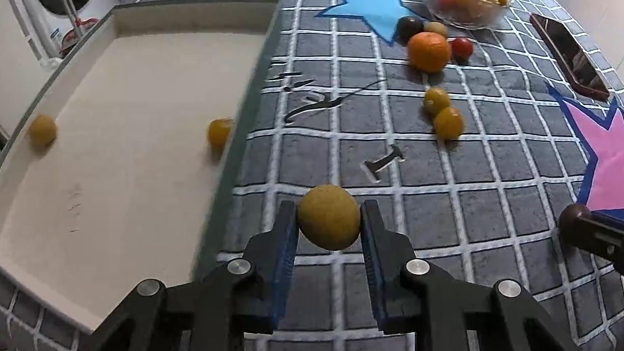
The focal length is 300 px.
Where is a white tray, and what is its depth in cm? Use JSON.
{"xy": [106, 211], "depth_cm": 15.6}
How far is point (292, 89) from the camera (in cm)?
23.4
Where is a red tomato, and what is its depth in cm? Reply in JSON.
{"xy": [461, 44], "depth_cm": 26.6}
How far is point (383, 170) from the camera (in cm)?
19.5
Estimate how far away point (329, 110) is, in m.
0.22
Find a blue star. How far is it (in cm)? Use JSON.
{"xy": [379, 12], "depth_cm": 32.0}
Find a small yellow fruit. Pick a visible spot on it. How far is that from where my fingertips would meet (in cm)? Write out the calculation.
Where the fingertips would meet: pixel (329, 210), depth ≈ 13.1 cm
Small yellow fruit: pixel (327, 215), depth ≈ 10.7 cm
Forward = object depth - fingertip depth = 10.7 - 13.1 = -2.4 cm
Right of the fingertips ≈ -0.1 cm
Down from the fingertips ≈ -0.4 cm
Total distance = √(forward² + right² + down²) = √((-2.4)² + (-0.1)² + (-0.4)²) = 2.4 cm
